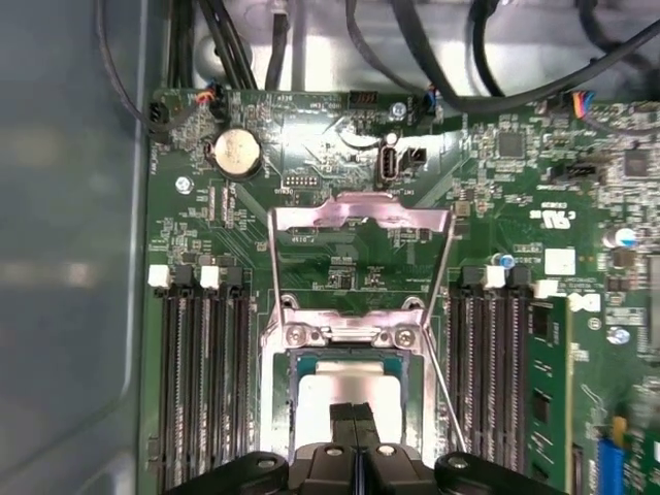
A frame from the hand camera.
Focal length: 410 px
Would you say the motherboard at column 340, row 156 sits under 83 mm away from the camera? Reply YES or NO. NO
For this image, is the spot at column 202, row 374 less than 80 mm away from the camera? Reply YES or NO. NO
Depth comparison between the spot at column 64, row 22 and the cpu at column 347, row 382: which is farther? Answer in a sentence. In this photo, of the spot at column 64, row 22 and the cpu at column 347, row 382, the more distant one is the cpu at column 347, row 382.
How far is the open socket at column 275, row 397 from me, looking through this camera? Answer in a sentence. Measured from the camera, the open socket at column 275, row 397 is 176 mm away.
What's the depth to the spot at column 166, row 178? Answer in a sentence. In camera coordinates, the spot at column 166, row 178 has a depth of 181 mm.
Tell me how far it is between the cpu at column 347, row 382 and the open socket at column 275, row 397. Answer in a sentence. Going straight from the cpu at column 347, row 382 to the open socket at column 275, row 397 covers 32 mm.
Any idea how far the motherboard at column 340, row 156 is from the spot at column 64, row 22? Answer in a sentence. The direct distance between the motherboard at column 340, row 156 and the spot at column 64, row 22 works out to 109 mm.
